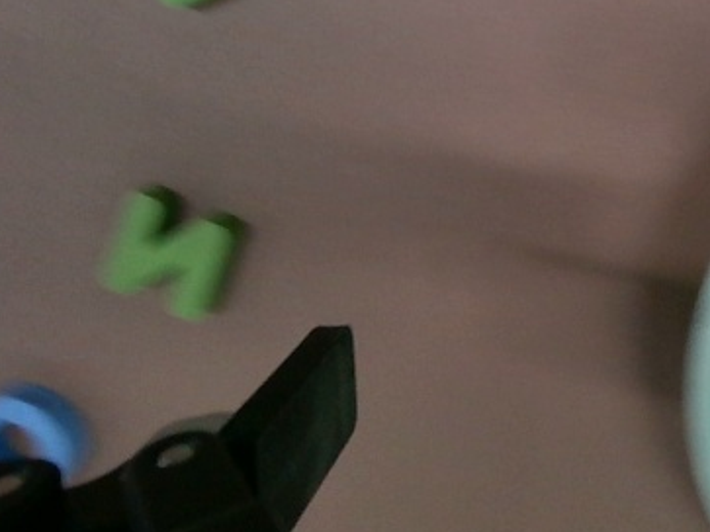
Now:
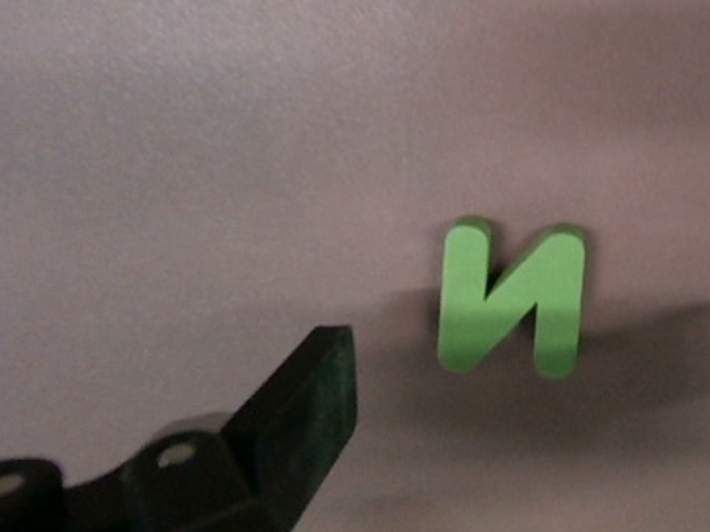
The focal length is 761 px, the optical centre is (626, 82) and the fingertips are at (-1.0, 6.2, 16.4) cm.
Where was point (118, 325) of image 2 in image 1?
out of view
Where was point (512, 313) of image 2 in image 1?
[165, 266]
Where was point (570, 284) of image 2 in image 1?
[214, 259]
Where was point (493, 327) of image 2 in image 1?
[147, 270]
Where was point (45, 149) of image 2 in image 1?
out of view
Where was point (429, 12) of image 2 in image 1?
[166, 34]
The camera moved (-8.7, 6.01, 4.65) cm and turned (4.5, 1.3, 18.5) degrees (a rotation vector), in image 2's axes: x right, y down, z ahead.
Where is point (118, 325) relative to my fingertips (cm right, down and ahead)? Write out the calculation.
In image 1: out of view, so can't triangulate
Depth ≈ 16.5 cm
Right of the camera ≈ -11.2 cm
Down from the camera ≈ 5.3 cm
From the fingertips = (right, down, depth) - fingertips = (-11.2, 5.3, 16.5) - (-1.0, 6.2, 16.4) = (-10.2, -0.9, 0.1) cm
Would the fingertips close on that exact spot? no
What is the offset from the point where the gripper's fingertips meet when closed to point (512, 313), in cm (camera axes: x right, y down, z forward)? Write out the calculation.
In image 1: (165, 266)
Lens distortion: small
Corrected for the turn = (165, 266) rotated by (-4.5, -1.3, -18.5) degrees = (223, 480)
Parallax in x = 223 - 512 = -289 px
Pixels from centre = 223 - 626 = -403 px
Depth = (focal length · move right - pixels from centre · move ahead) / parallax = (761 · (-8.7) - (-403) · 4.65) / (-289) = (-6620.7 - (-1873.95)) / (-289) = -4746.75 / (-289) = 16.4 cm
Right of the camera = (x - centre x) · depth / focal length = (512 - 626) · 16.4 / 761 = -2.5 cm
Down from the camera = (y - centre y) · depth / focal length = (313 - 82) · 16.4 / 761 = 5.0 cm
From the fingertips = (right, down, depth) - fingertips = (-2.5, 5.0, 16.4) - (-1.0, 6.2, 16.4) = (-1.5, -1.2, 0.0) cm
Would the fingertips close on that exact spot? maybe
